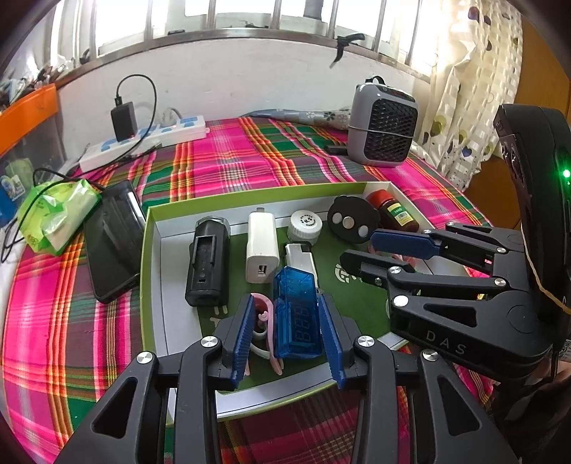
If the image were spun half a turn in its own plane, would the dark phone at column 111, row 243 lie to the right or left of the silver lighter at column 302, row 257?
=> right
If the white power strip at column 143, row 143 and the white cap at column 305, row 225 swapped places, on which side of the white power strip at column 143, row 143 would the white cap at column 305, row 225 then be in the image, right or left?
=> left
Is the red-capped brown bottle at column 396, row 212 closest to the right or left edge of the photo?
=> right
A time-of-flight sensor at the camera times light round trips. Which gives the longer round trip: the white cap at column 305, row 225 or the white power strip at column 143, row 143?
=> the white power strip
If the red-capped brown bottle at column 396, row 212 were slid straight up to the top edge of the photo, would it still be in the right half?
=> yes
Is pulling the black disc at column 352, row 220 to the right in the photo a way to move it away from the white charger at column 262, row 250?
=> yes
